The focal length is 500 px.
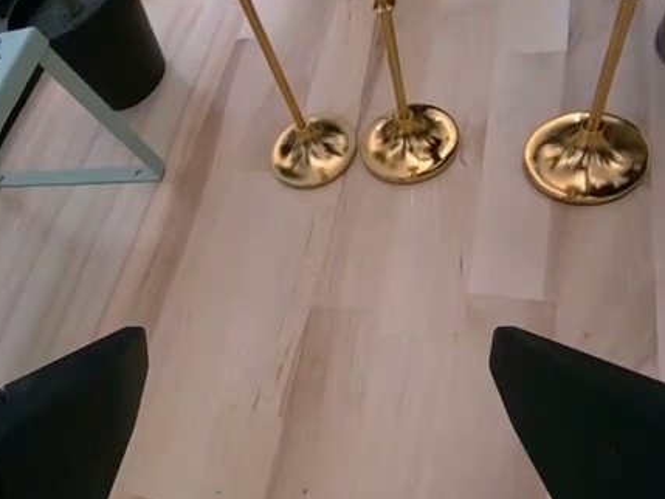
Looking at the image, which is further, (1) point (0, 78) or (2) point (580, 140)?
(2) point (580, 140)

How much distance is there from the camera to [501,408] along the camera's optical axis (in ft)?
0.883

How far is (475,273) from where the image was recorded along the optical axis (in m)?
0.309

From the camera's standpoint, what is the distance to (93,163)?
1.469 ft

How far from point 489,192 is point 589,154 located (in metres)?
0.059

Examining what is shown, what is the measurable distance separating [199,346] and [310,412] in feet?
0.299

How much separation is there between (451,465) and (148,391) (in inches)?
7.67

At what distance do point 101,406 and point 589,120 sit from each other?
302 millimetres

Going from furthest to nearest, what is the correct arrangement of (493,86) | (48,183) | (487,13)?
(48,183) > (487,13) > (493,86)

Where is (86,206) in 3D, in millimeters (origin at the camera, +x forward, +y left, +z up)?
(424, 218, 38)

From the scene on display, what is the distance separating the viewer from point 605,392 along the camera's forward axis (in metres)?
0.080

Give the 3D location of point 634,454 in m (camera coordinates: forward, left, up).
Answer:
(0.074, -0.042, -0.029)

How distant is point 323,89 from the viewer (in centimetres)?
41.6

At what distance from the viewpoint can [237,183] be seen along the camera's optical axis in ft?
1.279

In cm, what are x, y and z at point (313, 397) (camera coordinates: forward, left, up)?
(29.5, 1.2, -8.8)

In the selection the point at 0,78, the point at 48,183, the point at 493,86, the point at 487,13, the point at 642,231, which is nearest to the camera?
the point at 0,78

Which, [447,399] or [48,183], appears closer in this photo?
[447,399]

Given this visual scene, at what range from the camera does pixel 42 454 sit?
0.207ft

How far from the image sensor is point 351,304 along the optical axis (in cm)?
31.7

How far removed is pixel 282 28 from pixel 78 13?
17.7 centimetres

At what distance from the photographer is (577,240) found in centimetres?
30.4

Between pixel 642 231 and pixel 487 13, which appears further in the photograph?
pixel 487 13

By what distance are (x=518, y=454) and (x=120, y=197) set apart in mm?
352
